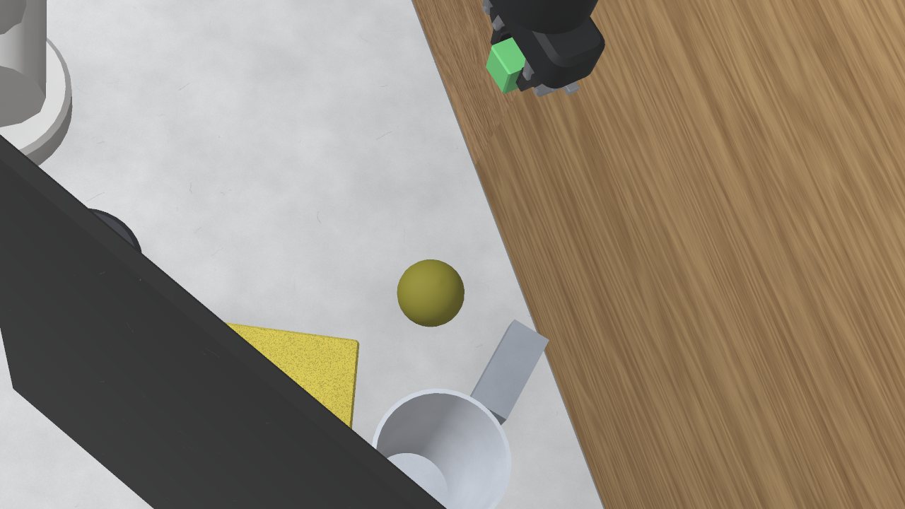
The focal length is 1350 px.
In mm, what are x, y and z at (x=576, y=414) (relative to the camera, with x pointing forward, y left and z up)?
(1876, -173, -223)

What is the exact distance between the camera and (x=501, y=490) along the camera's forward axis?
0.844m

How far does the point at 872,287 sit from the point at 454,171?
0.410 m

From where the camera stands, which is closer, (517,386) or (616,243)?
(517,386)

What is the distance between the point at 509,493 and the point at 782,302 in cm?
48.7

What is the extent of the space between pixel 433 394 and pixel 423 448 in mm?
92

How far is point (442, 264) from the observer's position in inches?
38.01

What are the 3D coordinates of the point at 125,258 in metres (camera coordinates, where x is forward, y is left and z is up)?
(0.462, 0.112, -0.001)

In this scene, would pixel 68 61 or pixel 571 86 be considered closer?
pixel 571 86

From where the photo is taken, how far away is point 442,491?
942mm

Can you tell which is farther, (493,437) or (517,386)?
(517,386)

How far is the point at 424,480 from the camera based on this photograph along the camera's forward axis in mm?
942

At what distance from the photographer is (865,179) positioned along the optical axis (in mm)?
1168

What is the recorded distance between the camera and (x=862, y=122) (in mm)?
1153

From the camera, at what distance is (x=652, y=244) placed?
1.555m

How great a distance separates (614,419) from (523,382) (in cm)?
81.6

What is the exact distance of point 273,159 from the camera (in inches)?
39.85
